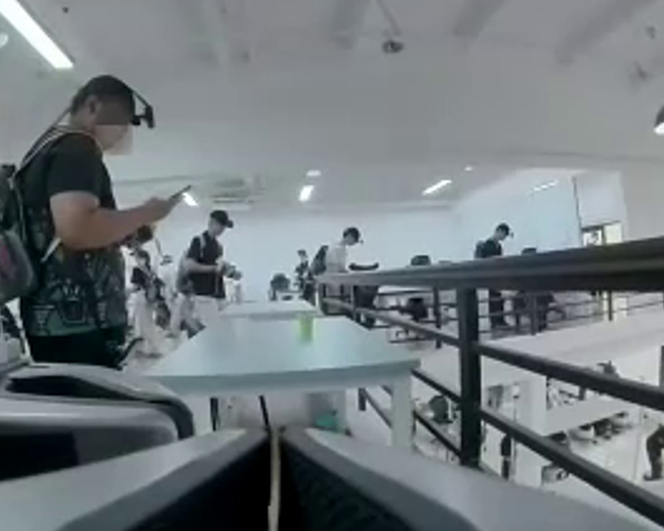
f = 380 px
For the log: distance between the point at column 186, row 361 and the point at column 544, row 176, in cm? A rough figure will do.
646
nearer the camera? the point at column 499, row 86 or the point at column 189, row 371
point at column 189, row 371
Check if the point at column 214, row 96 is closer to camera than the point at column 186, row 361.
no
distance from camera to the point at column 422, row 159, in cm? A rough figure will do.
459
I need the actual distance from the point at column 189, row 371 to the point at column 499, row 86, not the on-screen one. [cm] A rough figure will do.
514
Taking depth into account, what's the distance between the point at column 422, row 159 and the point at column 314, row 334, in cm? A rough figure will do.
359
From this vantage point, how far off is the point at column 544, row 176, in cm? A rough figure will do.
589
